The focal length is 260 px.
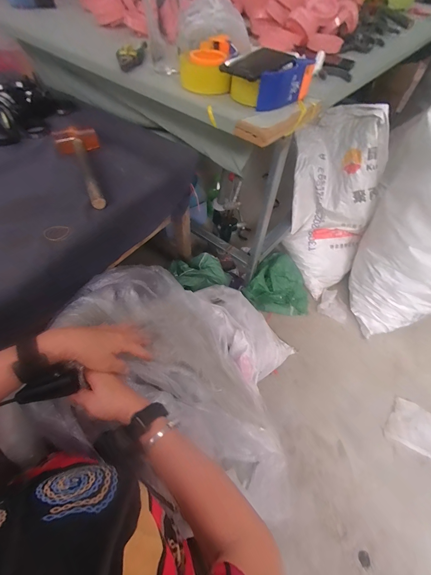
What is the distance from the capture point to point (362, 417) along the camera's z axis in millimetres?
796

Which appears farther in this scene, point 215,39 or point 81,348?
point 215,39

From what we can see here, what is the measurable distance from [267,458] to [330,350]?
0.520 m

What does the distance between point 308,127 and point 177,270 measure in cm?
72.5

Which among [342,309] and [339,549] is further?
[342,309]

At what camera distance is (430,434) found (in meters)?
0.774

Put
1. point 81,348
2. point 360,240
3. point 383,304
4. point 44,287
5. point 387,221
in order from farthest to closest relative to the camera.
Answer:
point 360,240 > point 383,304 > point 387,221 > point 44,287 > point 81,348

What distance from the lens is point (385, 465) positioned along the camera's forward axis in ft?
2.389

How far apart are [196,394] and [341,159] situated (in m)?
0.890

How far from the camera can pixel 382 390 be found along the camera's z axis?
2.754 ft

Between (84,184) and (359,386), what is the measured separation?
0.986 metres

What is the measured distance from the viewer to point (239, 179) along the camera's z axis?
0.806 meters

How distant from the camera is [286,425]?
0.765 m

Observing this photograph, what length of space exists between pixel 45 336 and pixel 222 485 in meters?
0.285

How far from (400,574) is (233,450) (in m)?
0.578

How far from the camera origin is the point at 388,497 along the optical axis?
2.252 ft

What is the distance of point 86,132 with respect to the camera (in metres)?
0.673

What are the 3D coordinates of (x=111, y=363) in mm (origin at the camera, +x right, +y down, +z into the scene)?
(-151, 111, 371)

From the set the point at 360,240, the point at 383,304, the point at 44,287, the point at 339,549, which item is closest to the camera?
the point at 44,287

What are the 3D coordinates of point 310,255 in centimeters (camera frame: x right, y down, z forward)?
(38.6, -13.1, 104.0)

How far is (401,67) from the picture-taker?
169.1 centimetres

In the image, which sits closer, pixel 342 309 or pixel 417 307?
pixel 417 307

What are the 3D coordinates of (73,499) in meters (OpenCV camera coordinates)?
(-0.115, 0.171, 0.206)
